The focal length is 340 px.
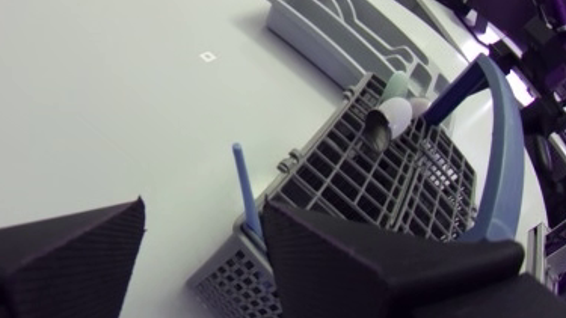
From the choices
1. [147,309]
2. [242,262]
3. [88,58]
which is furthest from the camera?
[88,58]

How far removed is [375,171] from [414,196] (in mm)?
37

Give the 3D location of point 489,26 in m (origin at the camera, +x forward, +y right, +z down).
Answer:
(1.564, 1.204, -0.672)

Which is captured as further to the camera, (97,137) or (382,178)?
(97,137)

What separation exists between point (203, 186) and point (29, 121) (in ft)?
0.566

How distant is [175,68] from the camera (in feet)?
1.197

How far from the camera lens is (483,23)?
52.43 inches

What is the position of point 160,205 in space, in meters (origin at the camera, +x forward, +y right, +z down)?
(0.269, -0.099, 0.040)

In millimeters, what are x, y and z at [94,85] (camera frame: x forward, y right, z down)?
(300, -188, -73)

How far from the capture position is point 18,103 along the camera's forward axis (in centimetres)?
24.6

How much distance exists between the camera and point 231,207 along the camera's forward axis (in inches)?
11.87

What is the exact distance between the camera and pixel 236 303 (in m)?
0.211

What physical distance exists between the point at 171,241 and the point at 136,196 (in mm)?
48

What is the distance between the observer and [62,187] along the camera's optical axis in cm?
23.3

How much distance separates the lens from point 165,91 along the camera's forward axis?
33.9 cm

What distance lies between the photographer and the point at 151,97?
0.327m

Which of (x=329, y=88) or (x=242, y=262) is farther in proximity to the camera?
(x=329, y=88)

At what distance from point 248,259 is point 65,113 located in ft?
0.732

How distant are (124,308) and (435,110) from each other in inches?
11.80

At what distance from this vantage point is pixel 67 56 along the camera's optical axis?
11.87 inches

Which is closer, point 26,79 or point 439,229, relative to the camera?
point 439,229

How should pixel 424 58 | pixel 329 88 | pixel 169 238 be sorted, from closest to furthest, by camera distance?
pixel 169 238
pixel 329 88
pixel 424 58

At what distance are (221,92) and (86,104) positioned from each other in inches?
5.91
